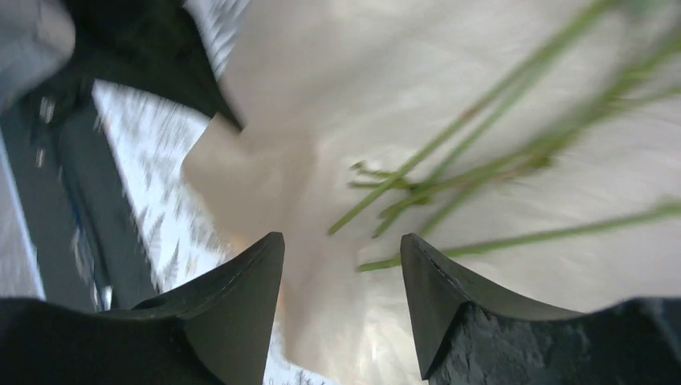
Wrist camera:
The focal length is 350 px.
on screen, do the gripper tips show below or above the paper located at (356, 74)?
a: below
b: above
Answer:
a
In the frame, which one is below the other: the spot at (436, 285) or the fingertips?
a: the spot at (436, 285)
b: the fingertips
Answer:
a
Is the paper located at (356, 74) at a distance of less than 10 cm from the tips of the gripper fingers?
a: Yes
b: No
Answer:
b
